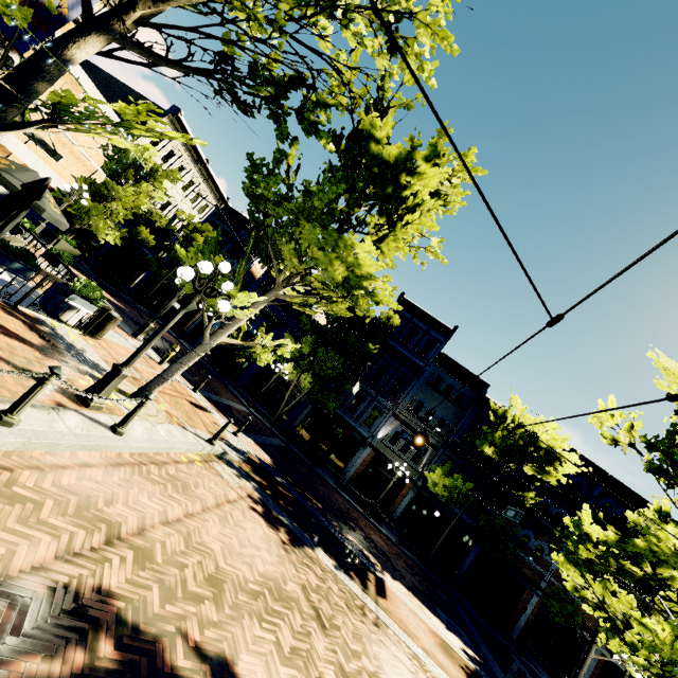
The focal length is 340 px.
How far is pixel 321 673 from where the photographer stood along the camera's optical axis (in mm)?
4824

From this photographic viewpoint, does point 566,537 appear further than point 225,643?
Yes

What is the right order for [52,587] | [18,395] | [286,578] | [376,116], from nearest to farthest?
[52,587]
[18,395]
[286,578]
[376,116]

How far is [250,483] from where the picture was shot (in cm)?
962

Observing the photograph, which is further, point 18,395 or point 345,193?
point 345,193

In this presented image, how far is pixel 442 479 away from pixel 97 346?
17297mm

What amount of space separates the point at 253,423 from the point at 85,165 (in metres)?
22.2

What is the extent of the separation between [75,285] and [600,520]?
26518 millimetres

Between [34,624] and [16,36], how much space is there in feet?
17.5

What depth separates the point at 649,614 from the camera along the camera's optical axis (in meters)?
16.8

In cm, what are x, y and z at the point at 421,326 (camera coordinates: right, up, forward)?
(657, 98, 2714)

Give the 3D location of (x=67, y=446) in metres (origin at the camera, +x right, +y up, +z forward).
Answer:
(-3.89, -1.54, 4.85)

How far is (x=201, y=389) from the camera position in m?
16.3

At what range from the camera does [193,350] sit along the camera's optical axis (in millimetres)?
8375

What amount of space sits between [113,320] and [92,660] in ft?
30.2

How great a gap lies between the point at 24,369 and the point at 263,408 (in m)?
21.7

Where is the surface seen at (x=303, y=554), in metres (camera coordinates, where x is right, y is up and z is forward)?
(-0.84, -5.12, 8.05)

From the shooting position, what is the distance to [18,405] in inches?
167

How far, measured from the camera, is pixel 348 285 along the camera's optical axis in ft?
27.1

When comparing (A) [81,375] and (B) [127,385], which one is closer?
(A) [81,375]

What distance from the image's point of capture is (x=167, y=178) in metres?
19.9

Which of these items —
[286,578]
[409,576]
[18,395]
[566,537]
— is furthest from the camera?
[409,576]

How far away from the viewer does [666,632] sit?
6570 mm
